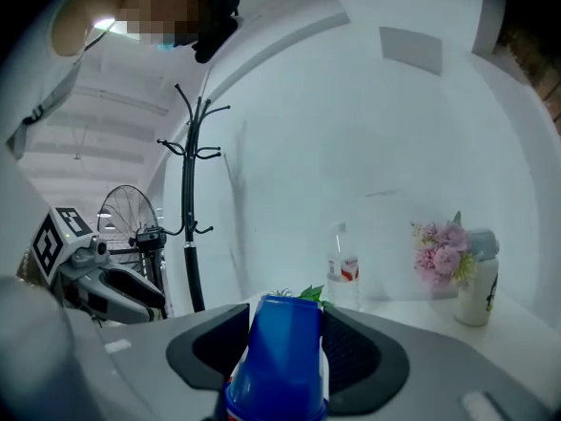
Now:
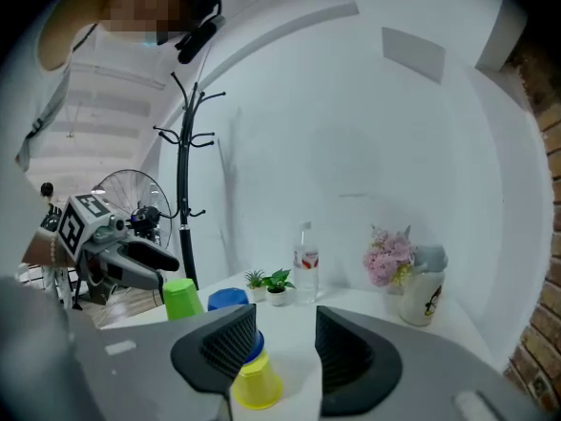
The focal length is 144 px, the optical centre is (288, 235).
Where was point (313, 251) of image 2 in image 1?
[353, 258]
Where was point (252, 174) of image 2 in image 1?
[263, 184]
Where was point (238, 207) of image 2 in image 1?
[249, 221]
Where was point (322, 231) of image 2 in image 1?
[350, 238]
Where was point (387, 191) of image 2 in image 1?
[417, 185]
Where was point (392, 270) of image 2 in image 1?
[456, 263]
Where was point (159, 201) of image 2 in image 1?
[164, 224]
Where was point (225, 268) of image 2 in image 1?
[237, 291]
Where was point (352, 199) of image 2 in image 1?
[381, 198]
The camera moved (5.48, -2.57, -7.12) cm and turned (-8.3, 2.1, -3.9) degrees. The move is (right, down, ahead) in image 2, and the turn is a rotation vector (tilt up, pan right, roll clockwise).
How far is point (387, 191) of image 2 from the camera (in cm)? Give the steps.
Same point in image 1: (417, 185)
Lens distortion: too large to triangulate
Estimated depth ≈ 36.1 cm
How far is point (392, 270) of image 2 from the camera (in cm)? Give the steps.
Same point in image 1: (456, 263)
Lens distortion: too large to triangulate
Estimated depth ≈ 22.4 cm
